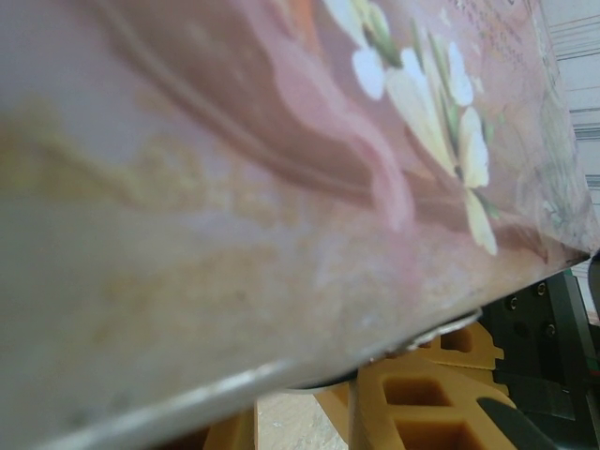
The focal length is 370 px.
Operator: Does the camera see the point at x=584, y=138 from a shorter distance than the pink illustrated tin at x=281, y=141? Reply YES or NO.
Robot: NO
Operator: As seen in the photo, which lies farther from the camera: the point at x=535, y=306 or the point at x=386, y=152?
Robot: the point at x=535, y=306
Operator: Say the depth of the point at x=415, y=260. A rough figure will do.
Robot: 7cm
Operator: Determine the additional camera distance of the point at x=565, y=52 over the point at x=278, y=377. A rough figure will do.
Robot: 46cm
